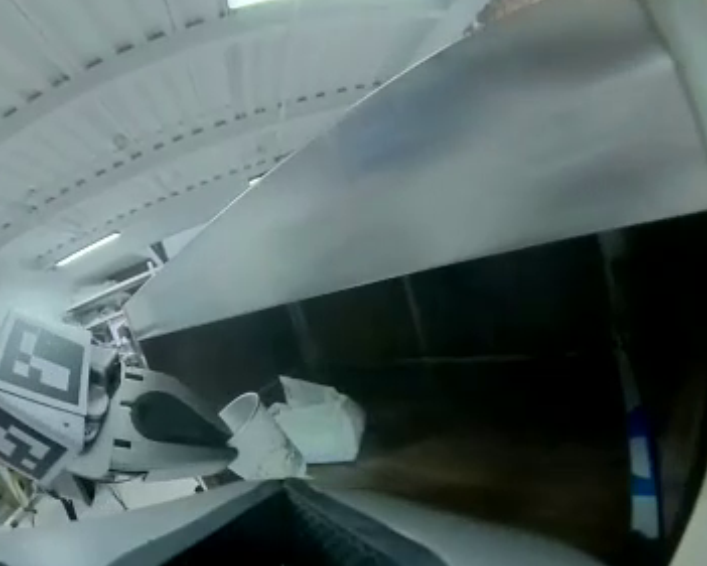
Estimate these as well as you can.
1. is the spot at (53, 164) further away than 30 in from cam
Yes
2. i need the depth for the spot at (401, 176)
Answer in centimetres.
The depth is 12.7 cm.
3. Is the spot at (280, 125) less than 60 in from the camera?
No
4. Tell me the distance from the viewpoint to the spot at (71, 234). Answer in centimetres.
Estimated at 286.7 cm.
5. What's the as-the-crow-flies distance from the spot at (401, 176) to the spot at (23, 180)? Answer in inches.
That's roughly 135.0 in.
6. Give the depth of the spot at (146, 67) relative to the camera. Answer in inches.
About 58.8 in.
